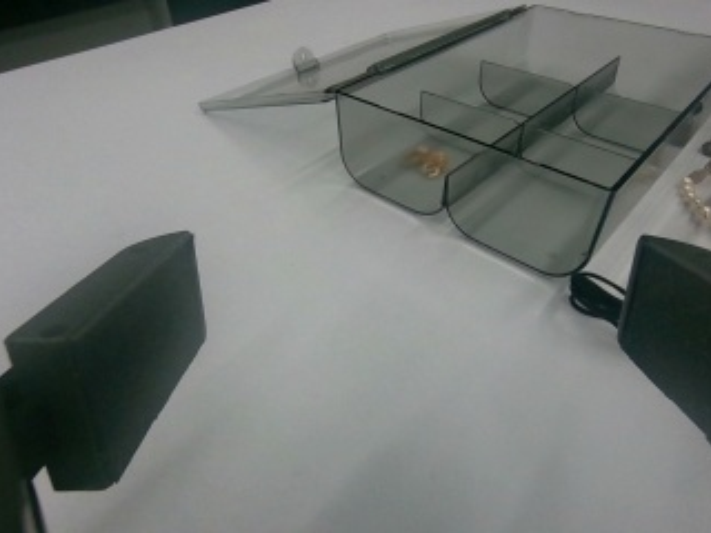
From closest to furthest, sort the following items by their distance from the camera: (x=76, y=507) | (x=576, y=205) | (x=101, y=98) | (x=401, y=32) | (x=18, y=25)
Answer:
(x=76, y=507), (x=576, y=205), (x=101, y=98), (x=401, y=32), (x=18, y=25)

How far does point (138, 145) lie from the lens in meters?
0.275

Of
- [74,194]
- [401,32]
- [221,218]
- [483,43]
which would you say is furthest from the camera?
[401,32]

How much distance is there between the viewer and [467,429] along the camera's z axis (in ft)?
0.446

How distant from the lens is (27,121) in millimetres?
305

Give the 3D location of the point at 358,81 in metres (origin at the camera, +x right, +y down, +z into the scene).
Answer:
(0.002, -0.084, 0.218)

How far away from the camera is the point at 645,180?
0.615 ft

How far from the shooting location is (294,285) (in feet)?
0.606

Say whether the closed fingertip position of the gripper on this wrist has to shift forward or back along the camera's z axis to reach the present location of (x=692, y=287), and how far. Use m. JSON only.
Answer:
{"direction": "back", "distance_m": 0.043}

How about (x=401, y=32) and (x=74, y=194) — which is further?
(x=401, y=32)

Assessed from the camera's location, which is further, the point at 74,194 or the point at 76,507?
the point at 74,194

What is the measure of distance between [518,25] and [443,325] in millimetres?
224

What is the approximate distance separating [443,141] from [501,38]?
151mm

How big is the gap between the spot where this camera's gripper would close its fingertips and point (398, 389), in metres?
0.051

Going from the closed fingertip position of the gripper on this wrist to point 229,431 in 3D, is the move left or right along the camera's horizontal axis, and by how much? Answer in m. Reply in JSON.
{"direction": "left", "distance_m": 0.051}

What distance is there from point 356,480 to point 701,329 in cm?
9.1

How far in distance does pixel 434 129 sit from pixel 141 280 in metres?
0.135

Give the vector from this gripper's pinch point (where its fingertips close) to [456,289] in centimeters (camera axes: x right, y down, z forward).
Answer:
(2.3, 0.7, 6.8)

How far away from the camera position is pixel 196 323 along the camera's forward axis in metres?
0.086

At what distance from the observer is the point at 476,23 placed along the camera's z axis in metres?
0.273

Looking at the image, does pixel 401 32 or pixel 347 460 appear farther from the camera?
pixel 401 32

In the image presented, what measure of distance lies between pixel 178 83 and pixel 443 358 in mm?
289

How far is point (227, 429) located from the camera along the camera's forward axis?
140 millimetres

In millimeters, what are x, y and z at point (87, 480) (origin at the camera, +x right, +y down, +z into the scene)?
(-32, 26, 60)

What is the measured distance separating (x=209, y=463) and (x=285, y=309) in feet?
0.192

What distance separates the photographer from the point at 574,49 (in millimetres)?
295

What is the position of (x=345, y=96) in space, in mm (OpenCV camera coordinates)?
(-4, -72, 204)
